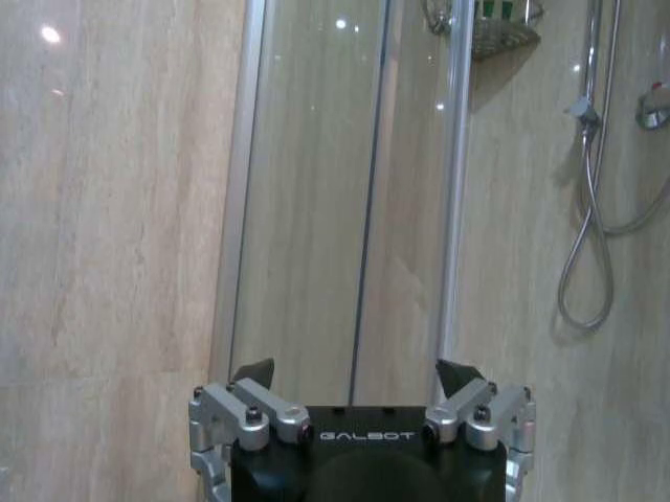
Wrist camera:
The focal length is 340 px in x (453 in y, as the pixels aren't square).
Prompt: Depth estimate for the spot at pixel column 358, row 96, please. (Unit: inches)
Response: approximately 18.2 in

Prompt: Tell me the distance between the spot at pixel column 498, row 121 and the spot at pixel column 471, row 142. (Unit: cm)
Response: approximately 10.0 cm

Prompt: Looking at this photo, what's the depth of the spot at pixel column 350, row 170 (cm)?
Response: approximately 46.0 cm

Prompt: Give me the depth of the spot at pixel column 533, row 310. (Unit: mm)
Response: approximately 1017 mm

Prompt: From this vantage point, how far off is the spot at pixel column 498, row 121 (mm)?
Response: approximately 1166 mm

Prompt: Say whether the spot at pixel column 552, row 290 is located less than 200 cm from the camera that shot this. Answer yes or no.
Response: yes

